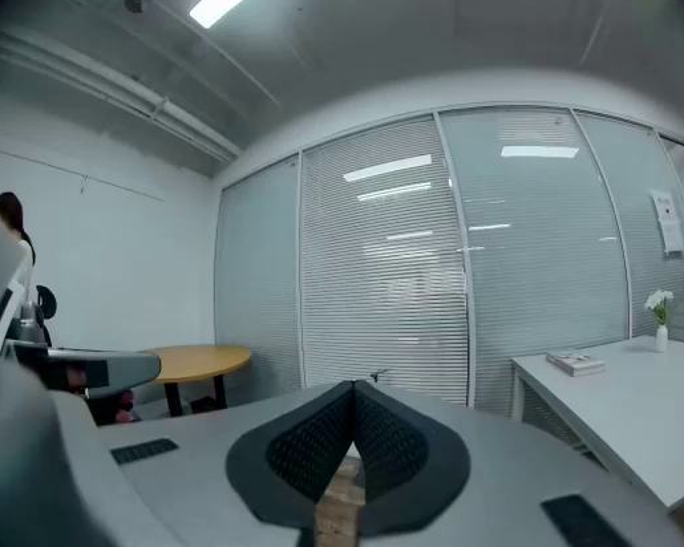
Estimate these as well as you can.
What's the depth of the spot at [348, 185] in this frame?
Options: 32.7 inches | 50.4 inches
50.4 inches
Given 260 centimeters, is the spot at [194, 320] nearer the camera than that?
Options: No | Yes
Yes
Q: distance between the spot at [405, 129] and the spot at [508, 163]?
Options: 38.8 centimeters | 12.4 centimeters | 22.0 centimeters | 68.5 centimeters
68.5 centimeters
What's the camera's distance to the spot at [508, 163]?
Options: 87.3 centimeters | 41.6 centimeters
87.3 centimeters
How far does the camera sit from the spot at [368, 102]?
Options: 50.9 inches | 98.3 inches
50.9 inches
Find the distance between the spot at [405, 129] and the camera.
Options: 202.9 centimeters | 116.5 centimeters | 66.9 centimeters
116.5 centimeters
